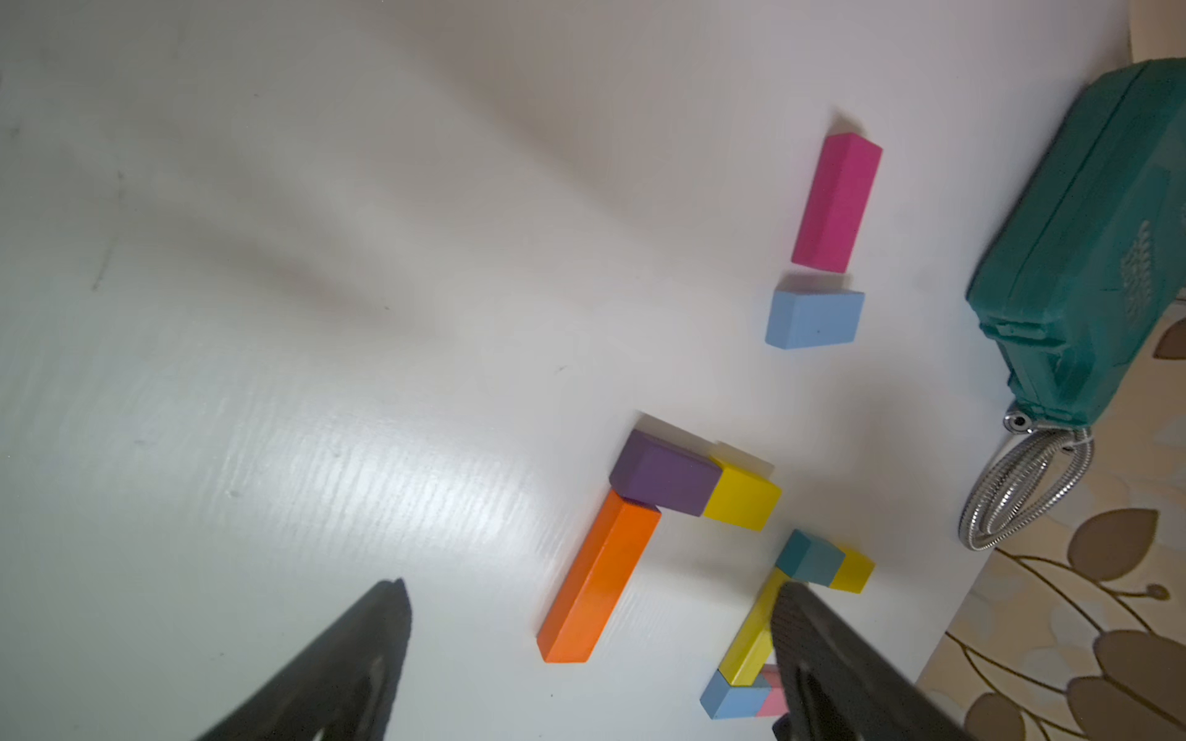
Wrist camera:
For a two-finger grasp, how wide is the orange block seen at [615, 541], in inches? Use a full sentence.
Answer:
In reality, the orange block seen at [615, 541] is 1.2 in wide.
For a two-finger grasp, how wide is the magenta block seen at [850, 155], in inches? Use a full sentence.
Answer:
In reality, the magenta block seen at [850, 155] is 1.2 in wide.
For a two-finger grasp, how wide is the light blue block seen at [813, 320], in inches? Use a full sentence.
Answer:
In reality, the light blue block seen at [813, 320] is 1.1 in wide.
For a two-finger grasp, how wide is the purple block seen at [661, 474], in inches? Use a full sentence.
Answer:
In reality, the purple block seen at [661, 474] is 1.2 in wide.
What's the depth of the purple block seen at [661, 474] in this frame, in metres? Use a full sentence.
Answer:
The estimated depth of the purple block seen at [661, 474] from the camera is 0.208 m.
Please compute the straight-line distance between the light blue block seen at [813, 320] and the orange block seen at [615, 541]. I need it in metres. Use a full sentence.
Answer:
The straight-line distance between the light blue block seen at [813, 320] and the orange block seen at [615, 541] is 0.153 m.
